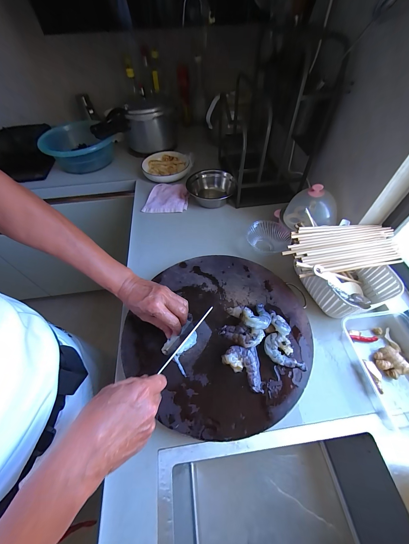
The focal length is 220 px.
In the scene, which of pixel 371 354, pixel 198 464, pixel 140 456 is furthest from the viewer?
pixel 198 464

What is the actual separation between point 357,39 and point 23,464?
0.854 meters

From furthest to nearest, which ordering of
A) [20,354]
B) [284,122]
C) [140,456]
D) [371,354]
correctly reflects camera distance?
1. [284,122]
2. [371,354]
3. [140,456]
4. [20,354]

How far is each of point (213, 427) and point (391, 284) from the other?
18.28 inches

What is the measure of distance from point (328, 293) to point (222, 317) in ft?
0.752

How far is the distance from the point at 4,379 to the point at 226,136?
3.289 ft

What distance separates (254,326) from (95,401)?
0.279m

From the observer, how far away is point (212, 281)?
51.6 centimetres

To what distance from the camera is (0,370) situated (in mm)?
248

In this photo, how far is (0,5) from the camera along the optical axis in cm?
83.6

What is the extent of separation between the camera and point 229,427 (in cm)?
34.9

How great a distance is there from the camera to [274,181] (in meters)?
0.693

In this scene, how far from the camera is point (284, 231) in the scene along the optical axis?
0.597 metres

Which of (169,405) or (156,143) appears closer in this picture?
(169,405)

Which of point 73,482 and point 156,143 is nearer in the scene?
point 73,482

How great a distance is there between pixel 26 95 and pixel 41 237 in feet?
4.150

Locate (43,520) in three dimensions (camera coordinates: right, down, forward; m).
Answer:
(-0.141, 0.218, 0.191)

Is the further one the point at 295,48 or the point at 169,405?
the point at 295,48

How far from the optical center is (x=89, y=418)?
0.237m

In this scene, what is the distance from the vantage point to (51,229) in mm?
366

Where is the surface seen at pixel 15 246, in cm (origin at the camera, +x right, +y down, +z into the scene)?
(-109.9, -15.1, 127.7)

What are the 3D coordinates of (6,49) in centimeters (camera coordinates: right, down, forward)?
(-85.3, -96.5, 94.7)

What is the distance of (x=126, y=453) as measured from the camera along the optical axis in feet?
0.795
